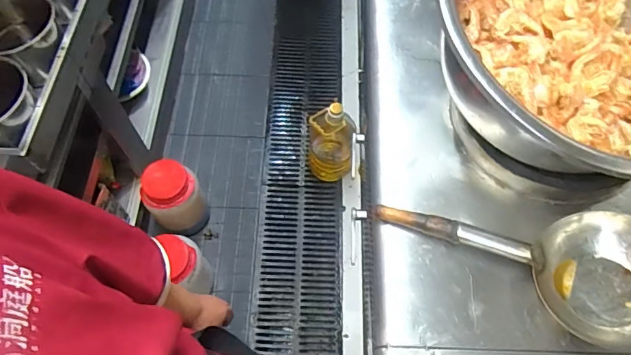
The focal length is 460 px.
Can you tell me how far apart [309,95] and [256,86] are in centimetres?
22.9

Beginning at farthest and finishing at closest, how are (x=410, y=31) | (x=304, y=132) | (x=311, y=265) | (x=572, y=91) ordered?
(x=304, y=132), (x=311, y=265), (x=410, y=31), (x=572, y=91)

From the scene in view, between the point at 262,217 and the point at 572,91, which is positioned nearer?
the point at 572,91

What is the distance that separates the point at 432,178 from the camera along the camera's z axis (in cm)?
81.7

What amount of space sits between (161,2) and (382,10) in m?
1.079

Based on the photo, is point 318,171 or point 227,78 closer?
point 318,171

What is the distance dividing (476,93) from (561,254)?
28.7cm

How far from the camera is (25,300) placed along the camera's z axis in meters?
0.264

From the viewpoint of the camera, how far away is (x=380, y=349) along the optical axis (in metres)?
0.686

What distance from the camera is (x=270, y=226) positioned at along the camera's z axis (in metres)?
1.635

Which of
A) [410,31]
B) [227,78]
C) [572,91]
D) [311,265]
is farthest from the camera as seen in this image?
[227,78]

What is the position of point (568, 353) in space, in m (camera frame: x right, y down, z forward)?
(0.376, 0.262, 0.682)

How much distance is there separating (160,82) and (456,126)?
1.333 meters

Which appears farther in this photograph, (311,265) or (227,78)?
(227,78)

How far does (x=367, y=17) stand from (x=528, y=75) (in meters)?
0.681

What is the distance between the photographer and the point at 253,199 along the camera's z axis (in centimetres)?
165.0

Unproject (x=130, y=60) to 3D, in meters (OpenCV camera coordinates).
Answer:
(-0.656, -0.416, 1.629)

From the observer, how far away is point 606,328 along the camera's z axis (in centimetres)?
66.5

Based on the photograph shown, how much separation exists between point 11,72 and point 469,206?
85.9 cm

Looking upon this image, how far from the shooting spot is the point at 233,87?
6.381ft

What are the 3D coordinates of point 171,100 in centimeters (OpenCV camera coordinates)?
(-60.2, -32.2, 192.3)

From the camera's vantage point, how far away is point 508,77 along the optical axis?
2.162 feet

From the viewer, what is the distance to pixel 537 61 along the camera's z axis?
2.189ft
